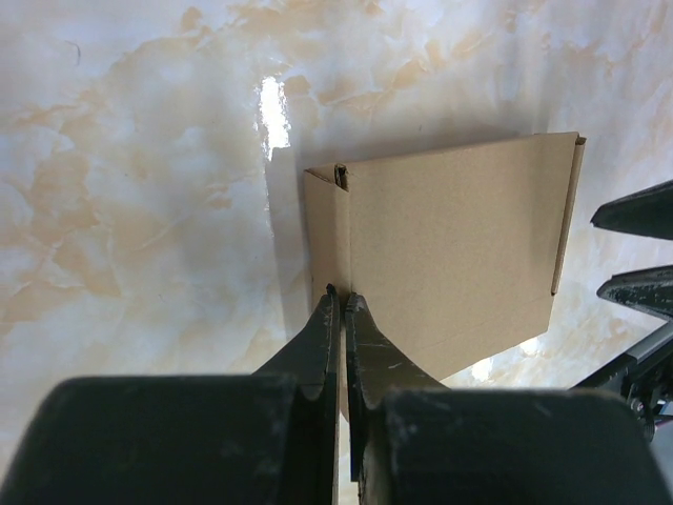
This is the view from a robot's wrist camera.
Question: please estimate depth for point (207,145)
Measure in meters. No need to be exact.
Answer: approximately 0.13 meters

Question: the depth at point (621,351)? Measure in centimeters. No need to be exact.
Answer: approximately 39 centimeters

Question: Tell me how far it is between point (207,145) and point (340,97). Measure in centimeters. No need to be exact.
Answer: approximately 5 centimeters

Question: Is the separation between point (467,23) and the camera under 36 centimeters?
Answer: yes

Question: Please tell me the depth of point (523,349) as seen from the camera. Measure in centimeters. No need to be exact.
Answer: approximately 28 centimeters

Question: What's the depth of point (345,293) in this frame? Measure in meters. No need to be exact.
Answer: approximately 0.14 meters

